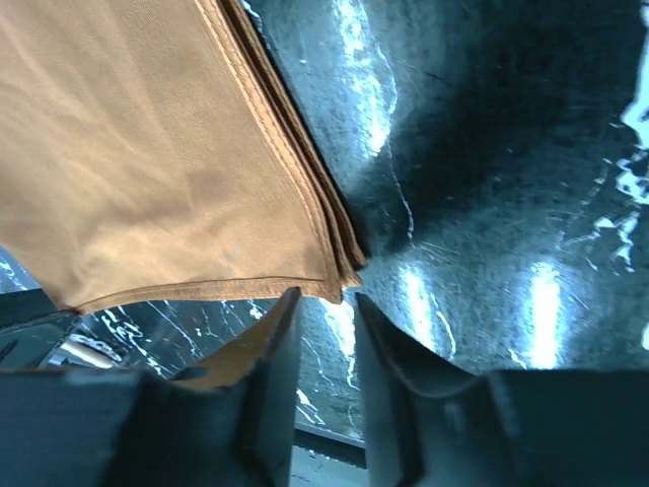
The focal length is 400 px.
closer one (point (491,277), point (565,166)): Point (565,166)
distance from camera to point (459,342): 16.3cm
point (277,400) camera distance: 8.9cm
distance camera to point (563,121): 9.7cm
depth reading for point (346,184): 13.7cm
point (614,325) distance from viewpoint: 12.7cm
point (614,325) to point (277,400) dist: 11.1cm
